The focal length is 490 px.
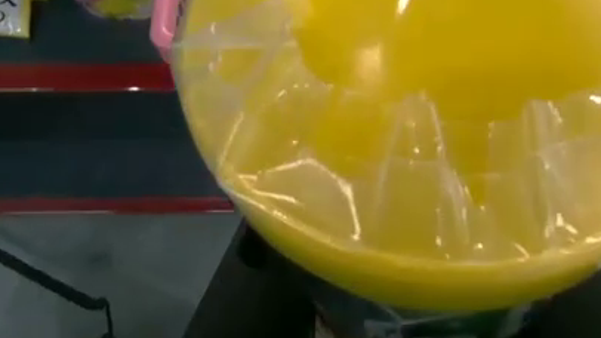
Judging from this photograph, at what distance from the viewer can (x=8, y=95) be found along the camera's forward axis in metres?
0.75

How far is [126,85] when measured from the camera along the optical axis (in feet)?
2.21

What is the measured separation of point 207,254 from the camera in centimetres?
107.6

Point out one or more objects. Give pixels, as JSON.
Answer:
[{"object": "chip canister", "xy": [427, 67]}]

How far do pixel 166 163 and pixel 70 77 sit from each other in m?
0.37

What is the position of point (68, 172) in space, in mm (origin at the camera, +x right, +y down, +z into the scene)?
(-459, 6, 1028)

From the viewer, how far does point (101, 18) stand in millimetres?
677

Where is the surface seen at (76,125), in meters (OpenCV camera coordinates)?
(-0.462, -0.092, 1.061)

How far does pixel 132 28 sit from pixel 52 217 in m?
0.61

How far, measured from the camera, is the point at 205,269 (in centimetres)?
106.7

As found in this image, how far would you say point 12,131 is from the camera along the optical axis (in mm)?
1065

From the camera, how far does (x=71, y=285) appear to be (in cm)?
106.8

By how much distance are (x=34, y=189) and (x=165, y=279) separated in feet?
1.02

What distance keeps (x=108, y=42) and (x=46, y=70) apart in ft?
0.28

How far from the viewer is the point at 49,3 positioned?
688 millimetres
